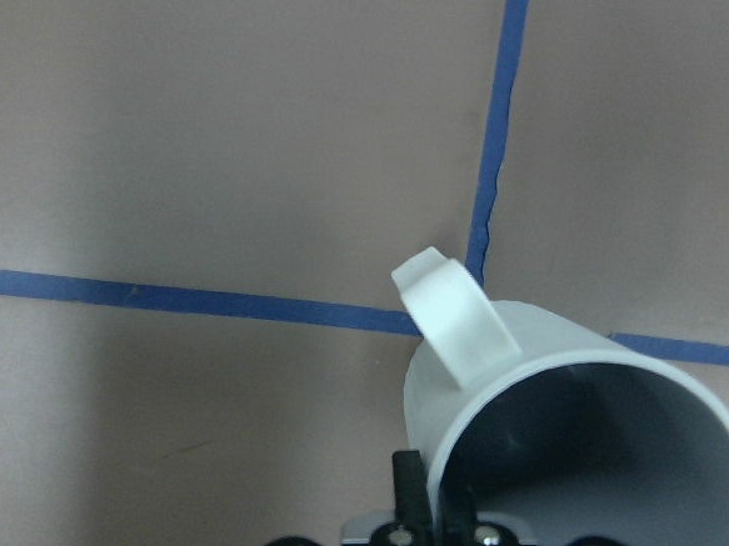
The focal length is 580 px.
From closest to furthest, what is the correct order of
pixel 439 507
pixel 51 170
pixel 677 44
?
pixel 439 507 < pixel 51 170 < pixel 677 44

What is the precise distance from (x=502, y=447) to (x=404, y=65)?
16.2 cm

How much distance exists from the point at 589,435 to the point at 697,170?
13.1 cm

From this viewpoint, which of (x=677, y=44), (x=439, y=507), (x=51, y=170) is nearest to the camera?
(x=439, y=507)

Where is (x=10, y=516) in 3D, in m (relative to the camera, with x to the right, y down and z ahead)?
(-0.143, 0.099, 0.236)

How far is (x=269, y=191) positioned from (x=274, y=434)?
10.1cm

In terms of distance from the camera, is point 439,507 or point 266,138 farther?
point 266,138

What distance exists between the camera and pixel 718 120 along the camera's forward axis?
0.253m

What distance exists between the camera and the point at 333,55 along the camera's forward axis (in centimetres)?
23.2

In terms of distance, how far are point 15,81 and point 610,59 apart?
238 millimetres

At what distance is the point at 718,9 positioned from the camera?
0.247 m

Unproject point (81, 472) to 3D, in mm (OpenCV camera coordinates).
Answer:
(-115, 81, 238)

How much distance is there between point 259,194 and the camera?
23.4cm

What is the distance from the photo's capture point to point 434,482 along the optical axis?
142mm

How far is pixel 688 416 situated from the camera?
16.1 centimetres

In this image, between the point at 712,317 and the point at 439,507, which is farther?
the point at 712,317

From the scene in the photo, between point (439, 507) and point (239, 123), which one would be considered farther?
point (239, 123)

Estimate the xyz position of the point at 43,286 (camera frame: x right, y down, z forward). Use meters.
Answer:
(-0.125, 0.005, 0.229)

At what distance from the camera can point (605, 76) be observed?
0.804ft

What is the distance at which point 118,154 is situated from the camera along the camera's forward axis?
22.7 cm

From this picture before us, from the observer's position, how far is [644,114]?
249mm

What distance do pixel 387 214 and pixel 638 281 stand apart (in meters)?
0.118

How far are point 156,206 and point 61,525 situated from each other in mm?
137
